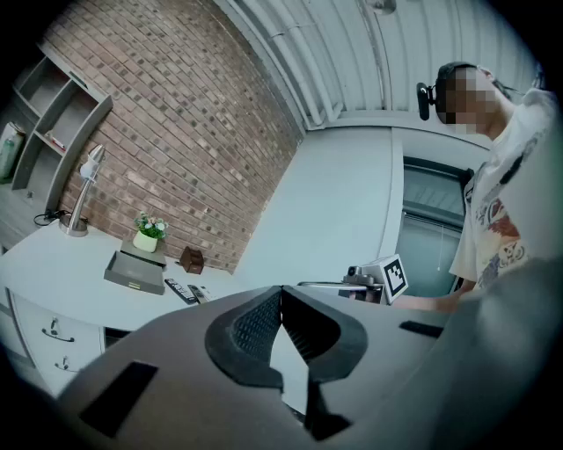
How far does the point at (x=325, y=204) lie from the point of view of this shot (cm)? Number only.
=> 107.8
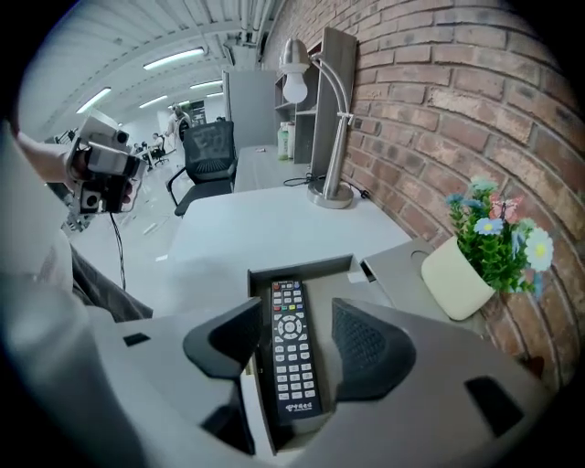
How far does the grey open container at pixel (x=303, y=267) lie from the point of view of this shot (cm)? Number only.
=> 21.5
